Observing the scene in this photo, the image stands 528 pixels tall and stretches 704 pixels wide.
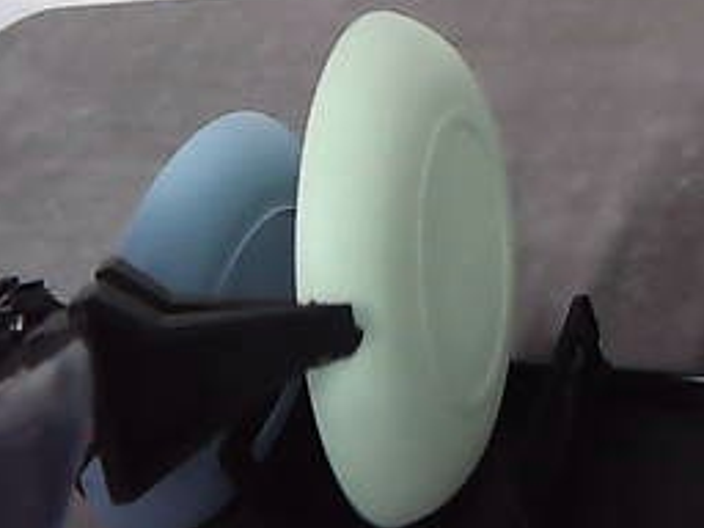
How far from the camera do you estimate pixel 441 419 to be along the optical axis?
476 mm

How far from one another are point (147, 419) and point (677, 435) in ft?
0.88

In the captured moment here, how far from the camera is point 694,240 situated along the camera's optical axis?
2.168 feet

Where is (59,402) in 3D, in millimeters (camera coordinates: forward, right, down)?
(124, -27, 13)

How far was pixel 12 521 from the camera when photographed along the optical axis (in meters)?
0.12

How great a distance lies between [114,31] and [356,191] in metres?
0.71

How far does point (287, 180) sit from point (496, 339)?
0.417 ft

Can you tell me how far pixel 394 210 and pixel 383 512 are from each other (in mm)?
118

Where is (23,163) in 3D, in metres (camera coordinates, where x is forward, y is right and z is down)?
(0.976, -0.244, -0.078)

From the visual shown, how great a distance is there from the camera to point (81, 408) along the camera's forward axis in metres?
0.13

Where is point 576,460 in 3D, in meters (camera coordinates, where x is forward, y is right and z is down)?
(0.579, 0.104, 0.091)

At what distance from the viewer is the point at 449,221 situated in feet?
1.57

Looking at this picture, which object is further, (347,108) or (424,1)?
(424,1)

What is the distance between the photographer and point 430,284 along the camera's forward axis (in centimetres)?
46.3

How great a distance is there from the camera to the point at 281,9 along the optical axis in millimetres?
1009

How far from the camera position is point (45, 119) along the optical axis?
1.02 metres

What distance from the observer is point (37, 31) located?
1.13 m

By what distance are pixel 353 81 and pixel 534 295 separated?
27.4cm
